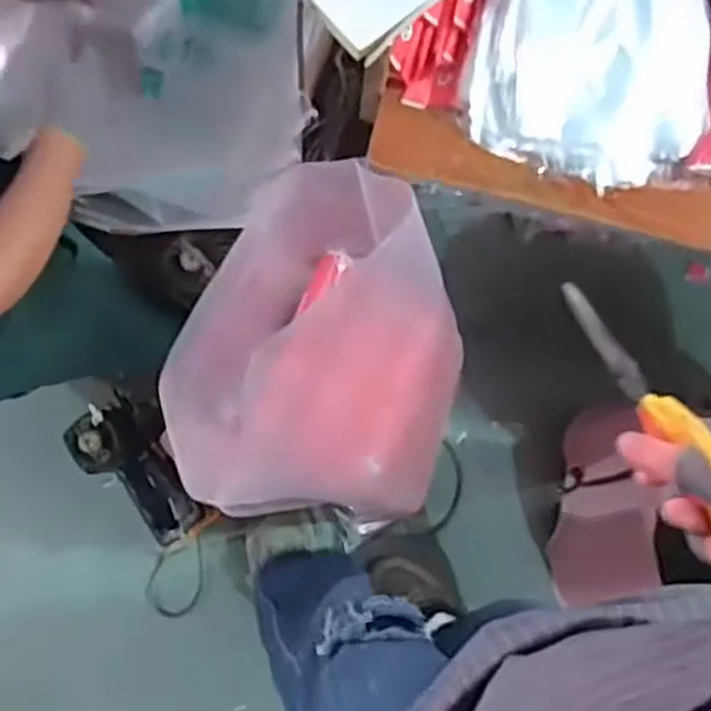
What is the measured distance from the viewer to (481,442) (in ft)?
4.271

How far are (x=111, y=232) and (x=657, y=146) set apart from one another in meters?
0.650

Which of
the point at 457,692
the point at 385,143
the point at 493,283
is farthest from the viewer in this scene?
the point at 493,283

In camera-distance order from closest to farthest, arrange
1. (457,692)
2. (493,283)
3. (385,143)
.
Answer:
(457,692)
(385,143)
(493,283)

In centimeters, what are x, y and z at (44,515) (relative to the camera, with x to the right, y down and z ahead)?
(-49.5, 24.9, 127.9)

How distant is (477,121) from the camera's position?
0.810 m

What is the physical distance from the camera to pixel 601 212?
819 mm

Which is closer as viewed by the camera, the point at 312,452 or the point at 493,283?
the point at 312,452

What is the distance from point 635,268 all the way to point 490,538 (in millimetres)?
477

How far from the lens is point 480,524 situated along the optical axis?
50.10 inches

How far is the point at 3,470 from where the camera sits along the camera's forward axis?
1.259 meters

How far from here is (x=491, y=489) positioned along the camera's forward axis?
128.6cm

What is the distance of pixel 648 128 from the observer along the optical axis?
0.821 m

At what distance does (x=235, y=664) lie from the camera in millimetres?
1316

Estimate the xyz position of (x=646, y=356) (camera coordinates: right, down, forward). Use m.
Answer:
(0.449, -0.004, 1.309)

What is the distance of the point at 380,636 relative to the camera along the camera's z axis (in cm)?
73.8

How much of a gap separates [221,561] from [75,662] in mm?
273

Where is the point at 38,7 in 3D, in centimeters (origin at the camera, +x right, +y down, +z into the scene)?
(-38.1, -41.7, 91.5)

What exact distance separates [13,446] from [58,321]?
0.391m

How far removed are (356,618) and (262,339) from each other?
0.949 ft

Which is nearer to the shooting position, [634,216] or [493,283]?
[634,216]

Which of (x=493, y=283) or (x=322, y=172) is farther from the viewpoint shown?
(x=493, y=283)

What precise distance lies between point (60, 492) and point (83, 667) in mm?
266
